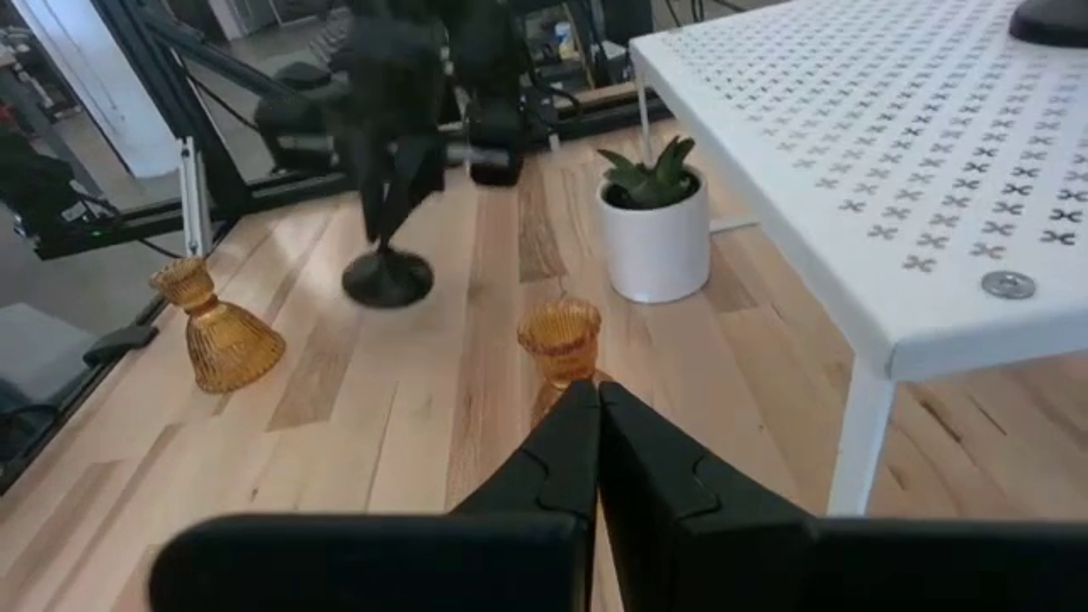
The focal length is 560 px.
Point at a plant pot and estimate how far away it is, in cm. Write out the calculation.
Position in the image: (655, 238)
Endpoints: (606, 245), (708, 229)
Size in pixels = √((708 − 606)² + (245 − 229)²) = 103 px
Physical size ≈ 6.9 cm
Depth = focal length × physical size / size in pixels = 560 × 6.9 / 103 = 37.5 cm
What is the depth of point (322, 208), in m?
0.663
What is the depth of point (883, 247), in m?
0.141
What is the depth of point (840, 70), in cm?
24.8
